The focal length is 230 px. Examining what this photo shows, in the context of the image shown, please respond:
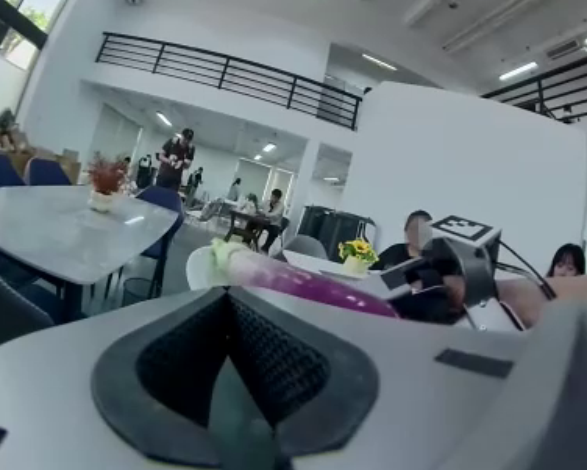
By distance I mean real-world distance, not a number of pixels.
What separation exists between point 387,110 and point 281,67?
13.618 ft

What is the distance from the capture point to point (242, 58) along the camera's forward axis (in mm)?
7026

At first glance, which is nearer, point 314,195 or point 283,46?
point 283,46

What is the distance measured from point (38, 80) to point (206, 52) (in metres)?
6.168

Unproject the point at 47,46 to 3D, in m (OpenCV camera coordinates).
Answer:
(-7.601, -5.820, 3.218)

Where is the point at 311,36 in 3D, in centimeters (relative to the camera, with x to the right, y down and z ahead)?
(121.8, -771.8, 755.9)

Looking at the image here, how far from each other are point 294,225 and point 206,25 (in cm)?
849.1

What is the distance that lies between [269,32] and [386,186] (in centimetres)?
721.8

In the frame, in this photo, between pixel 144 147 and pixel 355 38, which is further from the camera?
pixel 144 147

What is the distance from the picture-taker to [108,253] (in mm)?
860

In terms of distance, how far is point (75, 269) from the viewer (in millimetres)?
632

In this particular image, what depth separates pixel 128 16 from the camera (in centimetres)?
540.4

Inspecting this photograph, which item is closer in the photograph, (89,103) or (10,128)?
(10,128)

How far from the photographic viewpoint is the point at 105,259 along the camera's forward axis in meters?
0.801

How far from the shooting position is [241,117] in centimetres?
726.9

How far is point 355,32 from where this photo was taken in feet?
25.793

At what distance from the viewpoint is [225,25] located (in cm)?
658.4

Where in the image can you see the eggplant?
(320, 286)
